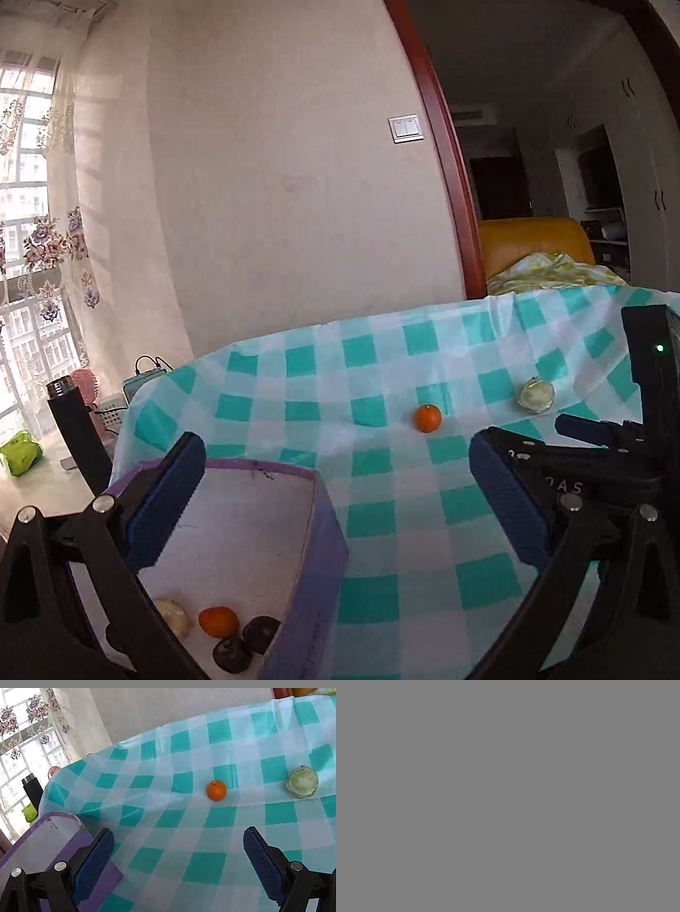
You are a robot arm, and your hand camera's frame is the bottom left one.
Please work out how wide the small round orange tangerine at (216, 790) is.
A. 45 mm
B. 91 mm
A.
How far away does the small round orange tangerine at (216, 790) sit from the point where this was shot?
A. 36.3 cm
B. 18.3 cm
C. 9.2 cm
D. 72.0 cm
A.
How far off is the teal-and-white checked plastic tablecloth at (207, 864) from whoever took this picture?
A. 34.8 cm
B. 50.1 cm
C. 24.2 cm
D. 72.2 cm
C.
